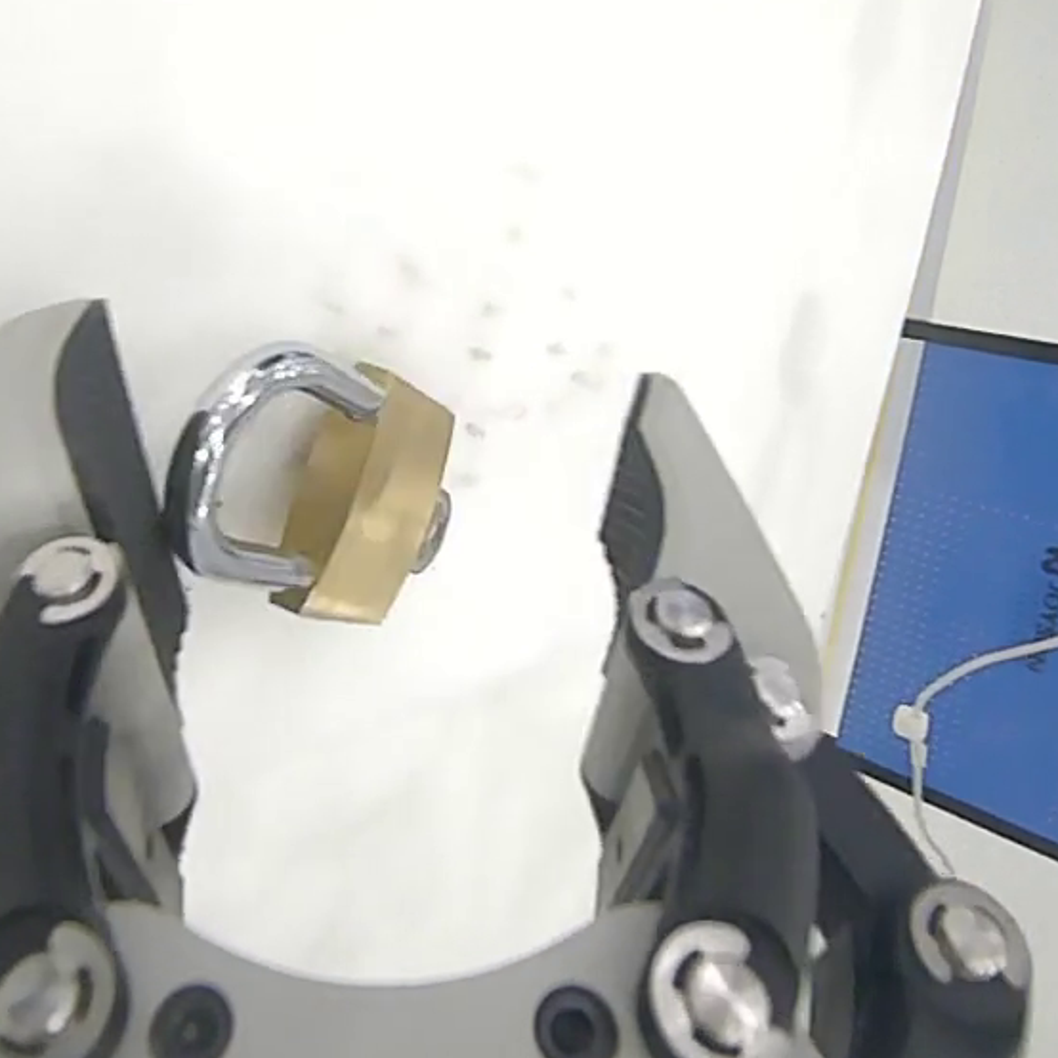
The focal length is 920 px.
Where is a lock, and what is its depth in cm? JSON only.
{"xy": [365, 516], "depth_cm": 15.7}
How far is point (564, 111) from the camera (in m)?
0.204
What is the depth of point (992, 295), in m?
2.641
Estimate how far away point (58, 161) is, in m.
0.122
